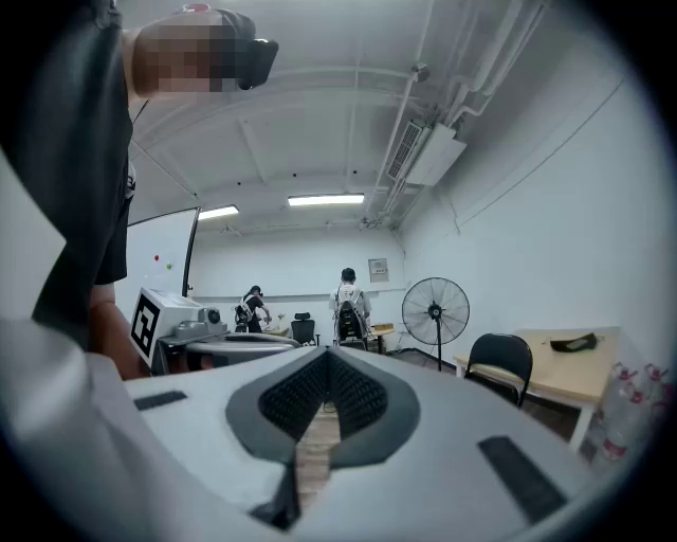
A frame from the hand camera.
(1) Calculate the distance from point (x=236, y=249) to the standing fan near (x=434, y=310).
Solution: about 448cm
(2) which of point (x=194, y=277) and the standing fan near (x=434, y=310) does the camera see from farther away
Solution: point (x=194, y=277)
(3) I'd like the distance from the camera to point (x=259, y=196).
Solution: about 295cm
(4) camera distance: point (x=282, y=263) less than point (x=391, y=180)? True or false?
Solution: false
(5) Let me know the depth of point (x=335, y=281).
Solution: about 379cm
